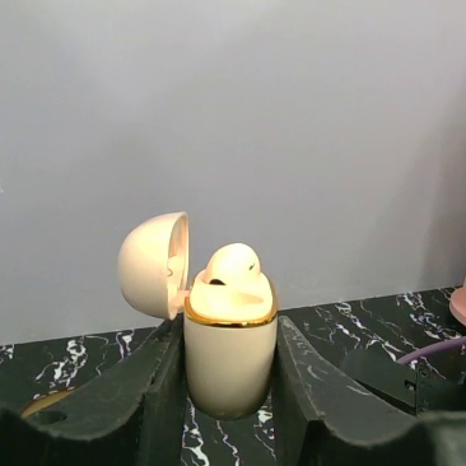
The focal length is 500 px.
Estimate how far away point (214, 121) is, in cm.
68.4
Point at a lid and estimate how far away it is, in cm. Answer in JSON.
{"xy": [152, 264], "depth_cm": 11.1}
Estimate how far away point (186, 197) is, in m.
0.719
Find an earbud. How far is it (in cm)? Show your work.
Location: (234, 264)
Edge pixels: (208, 264), (259, 264)
Span in pixels = 259 - 208 = 51 px
True span ≈ 1.3 cm
Distance from the camera = focal length * true span / span in pixels = 500 * 1.3 / 51 = 12.7 cm
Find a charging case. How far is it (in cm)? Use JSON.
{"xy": [231, 317], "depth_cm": 11.0}
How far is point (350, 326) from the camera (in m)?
0.817
